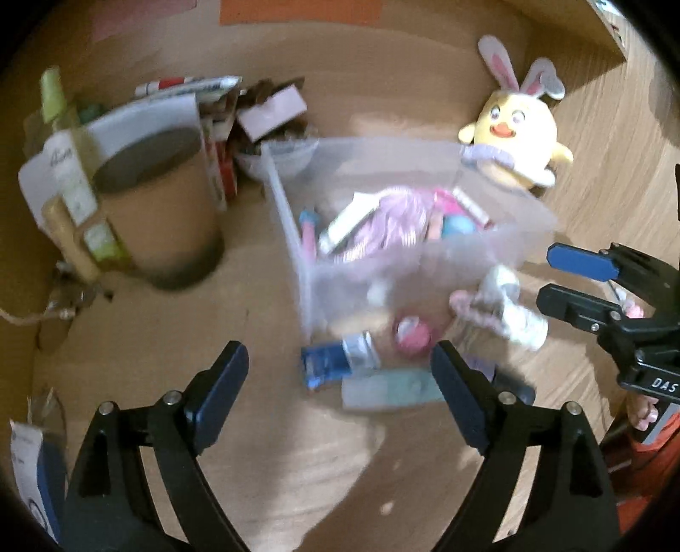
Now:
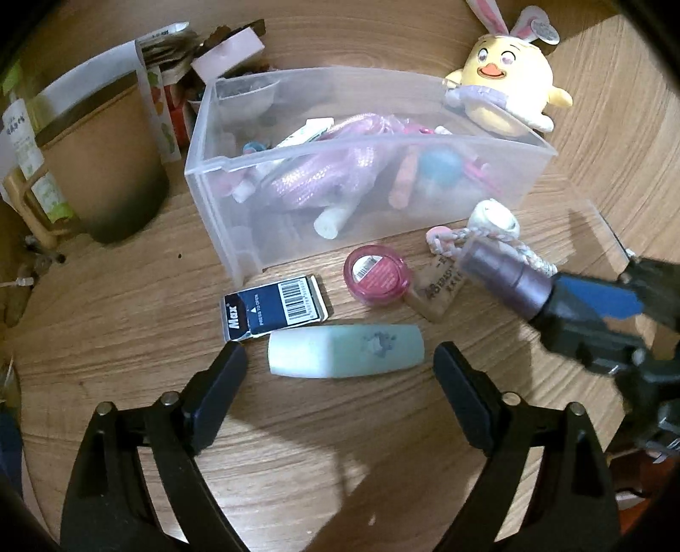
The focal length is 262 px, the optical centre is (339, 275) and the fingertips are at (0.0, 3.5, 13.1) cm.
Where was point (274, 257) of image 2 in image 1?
[336, 320]
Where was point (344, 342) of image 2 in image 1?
[395, 384]
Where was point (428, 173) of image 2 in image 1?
[449, 244]
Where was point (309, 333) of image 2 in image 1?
[370, 379]
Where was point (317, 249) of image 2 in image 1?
[368, 314]
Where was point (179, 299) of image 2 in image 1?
[253, 352]
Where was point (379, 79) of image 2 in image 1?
[406, 146]
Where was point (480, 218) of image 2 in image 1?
[490, 284]
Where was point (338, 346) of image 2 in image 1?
[391, 387]
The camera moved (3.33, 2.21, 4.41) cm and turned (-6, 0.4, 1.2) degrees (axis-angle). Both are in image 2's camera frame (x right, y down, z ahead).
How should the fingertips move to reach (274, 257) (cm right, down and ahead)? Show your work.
Same point in image 1: (336, 320)
Lens distortion: small
Without the rotation = (336, 320) rotated by (6, -0.4, -1.2) degrees = (335, 292)
Parallax in x = 335 − 274 = 61 px
Pixels from centre = 335 − 339 = -4 px
Depth = (focal length × move right − pixels from centre × move ahead) ÷ parallax = (262 × 3.33 − (-4) × 4.41) ÷ 61 = (872.46 − (-17.64)) ÷ 61 = 890.1 ÷ 61 = 14.6 cm
Right of the camera = (x − centre x) × depth ÷ focal length = (274 − 339) × 14.6 ÷ 262 = -3.6 cm
Down from the camera = (y − centre y) × depth ÷ focal length = (257 − 275) × 14.6 ÷ 262 = -1.0 cm
From the fingertips = (right, down, depth) − fingertips = (-3.6, -1.0, 14.6) − (0.0, 3.5, 13.1) = (-3.6, -4.5, 1.5) cm
Would the fingertips close on that exact spot? no
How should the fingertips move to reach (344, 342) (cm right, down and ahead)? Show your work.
Same point in image 1: (395, 384)
Lens distortion: too large to triangulate
Depth by eye ≈ 11.2 cm
Right of the camera = (x − centre x) × depth ÷ focal length = (344 − 339) × 11.2 ÷ 262 = 0.2 cm
Down from the camera = (y − centre y) × depth ÷ focal length = (342 − 275) × 11.2 ÷ 262 = 2.9 cm
From the fingertips = (right, down, depth) − fingertips = (0.2, 2.9, 11.2) − (0.0, 3.5, 13.1) = (0.2, -0.6, -1.9) cm
Would the fingertips close on that exact spot? yes
